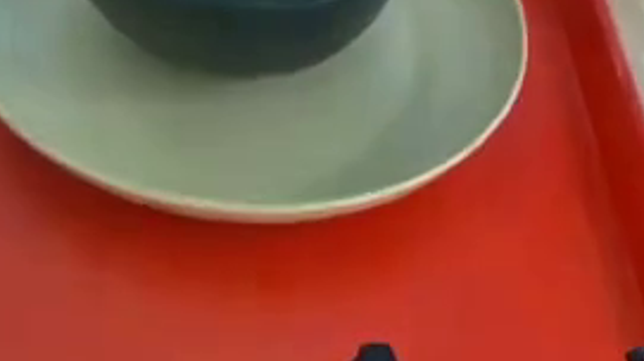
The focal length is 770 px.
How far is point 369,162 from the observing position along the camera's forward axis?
1.141ft

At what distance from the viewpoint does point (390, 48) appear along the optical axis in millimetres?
397

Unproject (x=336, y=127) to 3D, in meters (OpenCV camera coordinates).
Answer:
(0.008, -0.024, 0.364)

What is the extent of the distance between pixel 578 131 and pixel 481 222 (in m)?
0.085

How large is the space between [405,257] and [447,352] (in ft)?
0.154

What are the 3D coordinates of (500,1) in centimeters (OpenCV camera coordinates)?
(9.2, -9.1, 39.2)

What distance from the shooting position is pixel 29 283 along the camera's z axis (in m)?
0.309

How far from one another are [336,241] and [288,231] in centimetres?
2.0

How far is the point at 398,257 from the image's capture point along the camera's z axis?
328 millimetres

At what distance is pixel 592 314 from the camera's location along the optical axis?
0.317 metres

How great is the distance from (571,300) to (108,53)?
23.6 cm

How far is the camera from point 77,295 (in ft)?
1.004

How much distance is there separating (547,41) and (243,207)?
8.75 inches

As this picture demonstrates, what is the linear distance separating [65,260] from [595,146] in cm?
24.9

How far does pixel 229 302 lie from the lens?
1.013ft

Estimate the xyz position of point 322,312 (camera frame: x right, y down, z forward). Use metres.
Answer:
(0.001, 0.053, 0.309)

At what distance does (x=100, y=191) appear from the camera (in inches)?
13.27

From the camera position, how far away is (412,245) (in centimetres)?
33.2
